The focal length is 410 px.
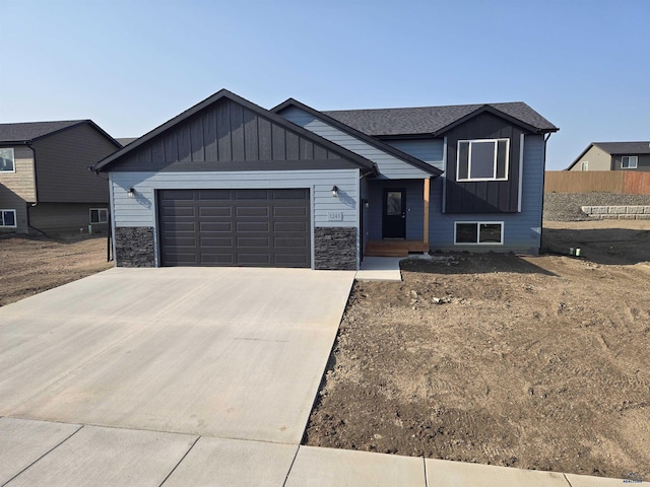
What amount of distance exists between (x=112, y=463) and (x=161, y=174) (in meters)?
9.13

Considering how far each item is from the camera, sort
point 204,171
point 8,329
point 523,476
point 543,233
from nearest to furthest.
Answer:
point 523,476, point 8,329, point 204,171, point 543,233

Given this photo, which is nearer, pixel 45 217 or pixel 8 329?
pixel 8 329

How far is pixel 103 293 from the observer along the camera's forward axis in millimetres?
8523

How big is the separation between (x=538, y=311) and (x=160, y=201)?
9.63 m

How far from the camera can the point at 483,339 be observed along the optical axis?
230 inches

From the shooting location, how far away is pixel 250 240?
11070mm

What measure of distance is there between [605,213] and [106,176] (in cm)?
2960

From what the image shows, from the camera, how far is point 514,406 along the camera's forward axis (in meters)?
4.05

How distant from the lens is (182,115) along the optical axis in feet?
34.7

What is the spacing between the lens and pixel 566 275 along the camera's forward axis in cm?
1070

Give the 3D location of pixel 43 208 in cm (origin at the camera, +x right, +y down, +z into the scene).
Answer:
(-1452, -181, 2091)

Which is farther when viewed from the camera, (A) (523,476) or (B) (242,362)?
(B) (242,362)

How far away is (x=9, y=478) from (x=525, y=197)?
48.8 feet

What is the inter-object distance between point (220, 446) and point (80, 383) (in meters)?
2.23

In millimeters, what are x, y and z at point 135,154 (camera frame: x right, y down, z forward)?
(-5218, -2448, 11180)

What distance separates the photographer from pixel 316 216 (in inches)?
424

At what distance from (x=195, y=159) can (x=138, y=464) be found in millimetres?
9011

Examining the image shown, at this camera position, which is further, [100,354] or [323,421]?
[100,354]

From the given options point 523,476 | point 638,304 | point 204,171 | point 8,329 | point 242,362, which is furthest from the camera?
point 204,171

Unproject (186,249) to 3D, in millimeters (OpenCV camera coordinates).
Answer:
(-3875, 156, 11344)

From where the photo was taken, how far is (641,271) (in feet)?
37.7

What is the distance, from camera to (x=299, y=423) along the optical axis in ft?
12.3
